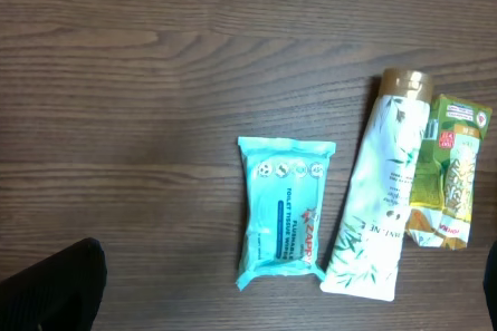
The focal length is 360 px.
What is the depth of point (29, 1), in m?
0.321
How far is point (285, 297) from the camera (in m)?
0.332
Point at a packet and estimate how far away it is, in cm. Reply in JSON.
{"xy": [285, 163], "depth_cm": 31.7}
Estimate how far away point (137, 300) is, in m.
0.314
